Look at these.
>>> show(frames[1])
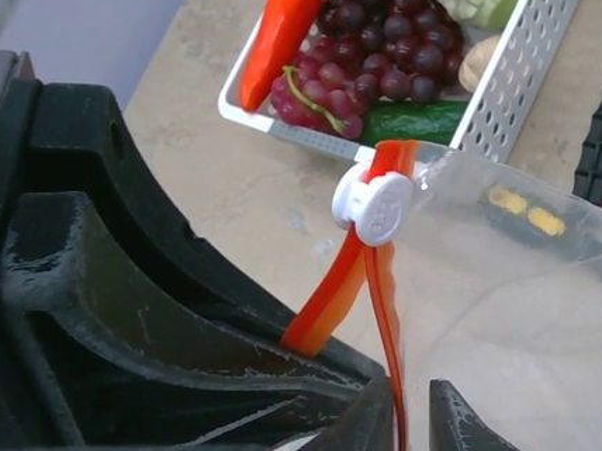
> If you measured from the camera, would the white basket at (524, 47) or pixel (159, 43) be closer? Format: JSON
{"answer": "white basket at (524, 47)"}
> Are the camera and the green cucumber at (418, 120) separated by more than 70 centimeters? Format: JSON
{"answer": false}
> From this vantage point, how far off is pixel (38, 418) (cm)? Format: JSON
{"answer_cm": 11.9}
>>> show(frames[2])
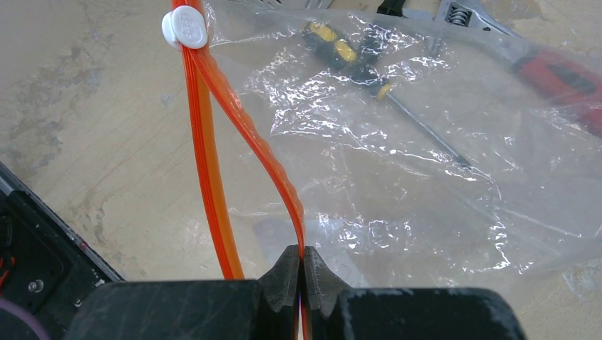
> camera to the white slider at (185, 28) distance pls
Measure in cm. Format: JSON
{"answer_cm": 11.1}
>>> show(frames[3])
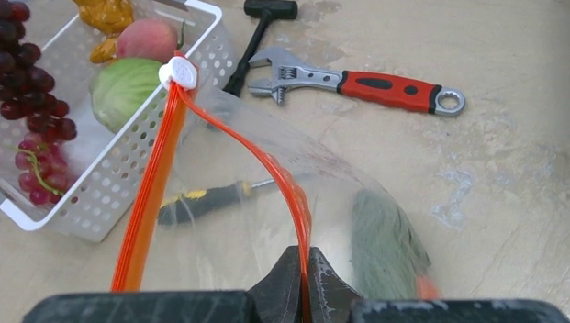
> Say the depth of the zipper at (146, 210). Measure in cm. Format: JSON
{"answer_cm": 16.5}
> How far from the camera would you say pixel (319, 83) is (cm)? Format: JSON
{"answer_cm": 45.1}
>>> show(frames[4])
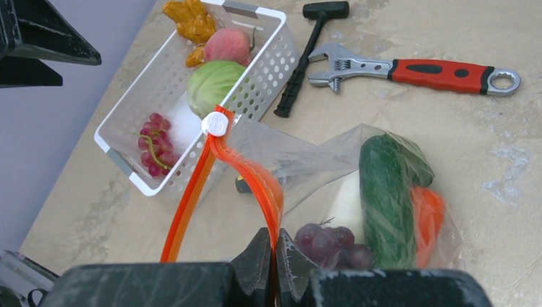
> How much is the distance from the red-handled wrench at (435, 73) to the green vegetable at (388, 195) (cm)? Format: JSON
{"answer_cm": 18.5}
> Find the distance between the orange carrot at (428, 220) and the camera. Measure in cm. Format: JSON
{"answer_cm": 26.0}
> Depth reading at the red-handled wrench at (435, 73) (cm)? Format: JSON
{"answer_cm": 35.3}
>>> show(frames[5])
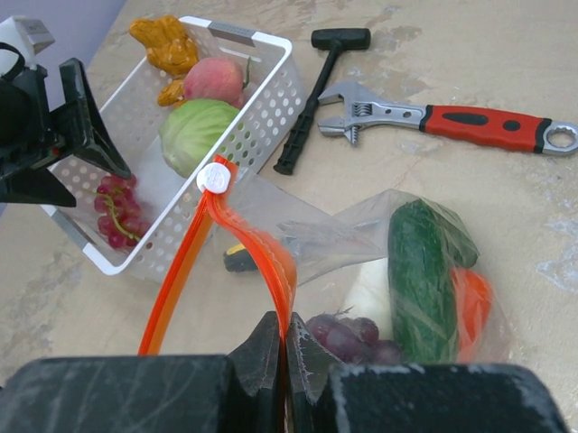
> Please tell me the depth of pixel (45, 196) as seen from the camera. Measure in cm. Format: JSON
{"answer_cm": 40.2}
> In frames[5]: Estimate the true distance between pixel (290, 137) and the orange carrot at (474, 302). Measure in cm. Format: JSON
{"answer_cm": 26.8}
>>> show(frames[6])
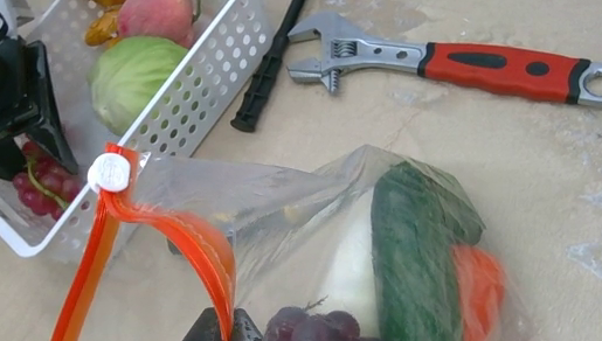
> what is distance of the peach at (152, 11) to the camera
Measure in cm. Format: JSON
{"answer_cm": 45.5}
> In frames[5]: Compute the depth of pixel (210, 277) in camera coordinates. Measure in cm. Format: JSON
{"answer_cm": 42.0}
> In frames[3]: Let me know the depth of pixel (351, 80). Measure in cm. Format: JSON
{"answer_cm": 43.4}
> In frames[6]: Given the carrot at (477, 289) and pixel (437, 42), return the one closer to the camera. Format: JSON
{"answer": "carrot at (477, 289)"}
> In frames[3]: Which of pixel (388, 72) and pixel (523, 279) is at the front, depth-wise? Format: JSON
{"answer": "pixel (523, 279)"}
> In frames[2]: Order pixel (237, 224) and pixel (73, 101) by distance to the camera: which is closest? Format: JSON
{"answer": "pixel (237, 224)"}
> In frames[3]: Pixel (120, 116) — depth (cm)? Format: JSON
{"answer_cm": 42.5}
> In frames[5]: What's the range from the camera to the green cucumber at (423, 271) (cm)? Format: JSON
{"answer_cm": 26.0}
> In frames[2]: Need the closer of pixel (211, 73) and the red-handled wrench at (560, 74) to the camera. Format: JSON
{"answer": "pixel (211, 73)"}
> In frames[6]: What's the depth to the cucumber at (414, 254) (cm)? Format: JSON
{"answer_cm": 26.1}
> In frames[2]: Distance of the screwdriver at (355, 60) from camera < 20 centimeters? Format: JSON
{"answer": false}
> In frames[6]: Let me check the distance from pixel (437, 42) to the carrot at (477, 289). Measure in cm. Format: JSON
{"answer_cm": 21.5}
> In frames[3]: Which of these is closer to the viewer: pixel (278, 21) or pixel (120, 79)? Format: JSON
{"answer": "pixel (120, 79)"}
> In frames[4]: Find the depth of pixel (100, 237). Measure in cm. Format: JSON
{"answer_cm": 51.5}
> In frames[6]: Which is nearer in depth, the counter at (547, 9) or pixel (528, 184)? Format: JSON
{"answer": "pixel (528, 184)"}
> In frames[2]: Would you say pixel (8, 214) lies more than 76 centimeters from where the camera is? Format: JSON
{"answer": false}
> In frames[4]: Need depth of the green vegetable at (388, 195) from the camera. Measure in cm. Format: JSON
{"answer_cm": 25.5}
